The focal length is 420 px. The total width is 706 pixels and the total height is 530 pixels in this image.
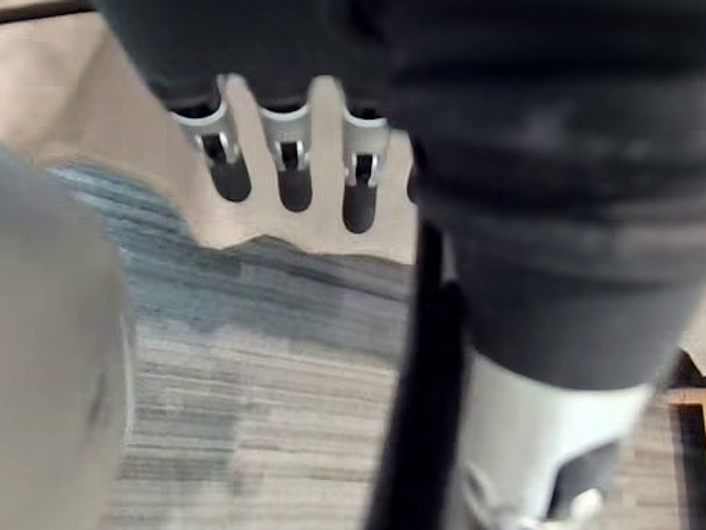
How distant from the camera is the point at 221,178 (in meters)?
0.18

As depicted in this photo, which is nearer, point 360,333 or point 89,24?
point 89,24

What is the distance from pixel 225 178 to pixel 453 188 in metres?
0.14

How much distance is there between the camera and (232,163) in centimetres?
17.4

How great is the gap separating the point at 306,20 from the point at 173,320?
573 mm

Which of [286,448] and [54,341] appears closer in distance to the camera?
[54,341]

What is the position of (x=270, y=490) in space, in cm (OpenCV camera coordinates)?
(-11.5, 31.1, 58.8)

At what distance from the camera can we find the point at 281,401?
62.1 cm

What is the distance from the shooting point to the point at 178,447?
0.55 meters

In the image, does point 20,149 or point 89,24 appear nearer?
point 89,24

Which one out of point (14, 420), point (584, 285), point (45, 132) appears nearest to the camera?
point (584, 285)

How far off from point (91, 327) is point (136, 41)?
14.1cm

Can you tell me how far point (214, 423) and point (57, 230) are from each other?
45.9 centimetres

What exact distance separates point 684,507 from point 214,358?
1.16 meters

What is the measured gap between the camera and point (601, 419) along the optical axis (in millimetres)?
63

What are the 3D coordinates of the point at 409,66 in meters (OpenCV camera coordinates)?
(0.008, -0.029, 0.060)

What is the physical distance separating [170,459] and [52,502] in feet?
1.42

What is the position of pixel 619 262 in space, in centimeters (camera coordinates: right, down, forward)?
(3.2, 0.0, 5.1)

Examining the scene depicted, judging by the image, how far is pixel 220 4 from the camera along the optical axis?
6.5 centimetres

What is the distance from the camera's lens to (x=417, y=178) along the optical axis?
69 millimetres

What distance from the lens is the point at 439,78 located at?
56mm

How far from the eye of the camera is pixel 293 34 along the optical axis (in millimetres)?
70

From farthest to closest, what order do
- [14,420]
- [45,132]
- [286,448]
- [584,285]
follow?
[286,448] > [45,132] > [14,420] > [584,285]
